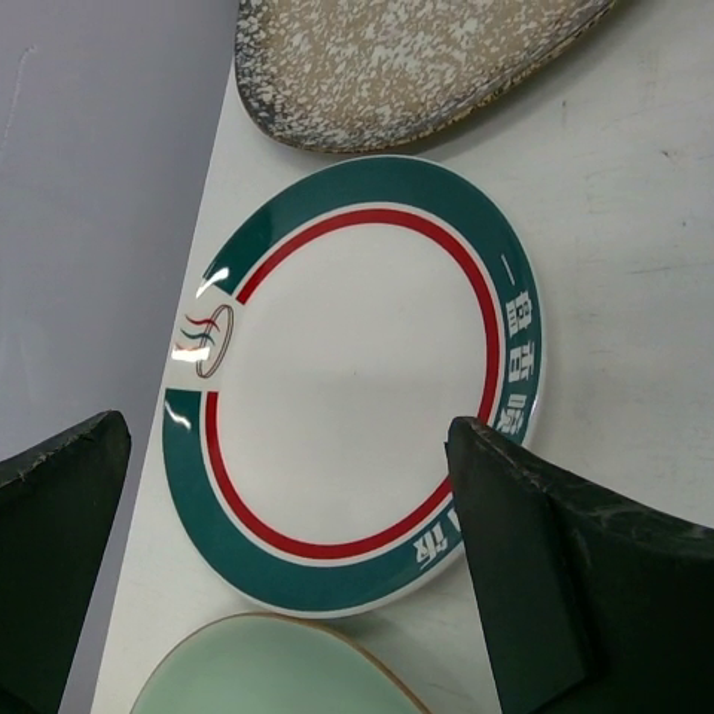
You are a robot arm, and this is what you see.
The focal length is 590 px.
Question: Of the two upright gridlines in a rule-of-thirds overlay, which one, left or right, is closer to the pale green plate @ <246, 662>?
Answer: Left

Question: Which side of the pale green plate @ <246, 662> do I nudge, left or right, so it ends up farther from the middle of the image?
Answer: Right

